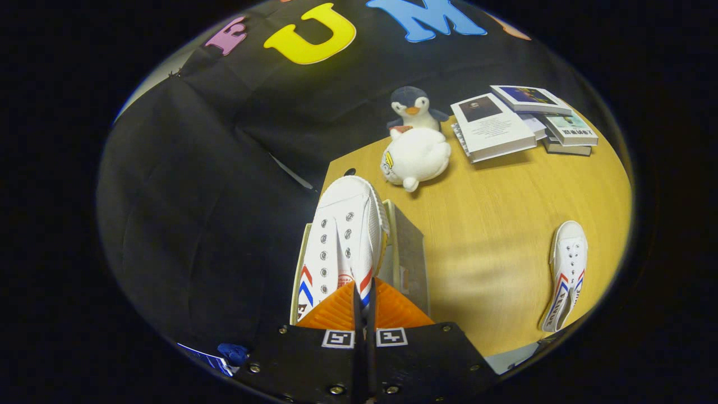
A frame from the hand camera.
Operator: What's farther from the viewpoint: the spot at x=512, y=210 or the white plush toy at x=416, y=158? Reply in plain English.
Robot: Seen from the camera, of the spot at x=512, y=210 and the white plush toy at x=416, y=158 the further one is the white plush toy at x=416, y=158.
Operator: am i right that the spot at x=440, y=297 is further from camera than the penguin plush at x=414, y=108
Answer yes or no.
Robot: no
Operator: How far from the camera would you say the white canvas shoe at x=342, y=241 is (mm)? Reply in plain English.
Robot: Along the camera's viewing axis, the white canvas shoe at x=342, y=241 is 149 mm out.
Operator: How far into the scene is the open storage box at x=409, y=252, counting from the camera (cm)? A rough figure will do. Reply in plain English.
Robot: Relative to the camera, the open storage box at x=409, y=252 sits at a depth of 27 cm.
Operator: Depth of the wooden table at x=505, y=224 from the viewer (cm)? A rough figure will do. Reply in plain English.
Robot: The wooden table at x=505, y=224 lies at roughly 29 cm from the camera.
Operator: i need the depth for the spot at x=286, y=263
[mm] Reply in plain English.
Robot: The estimated depth of the spot at x=286, y=263 from the camera is 878 mm.
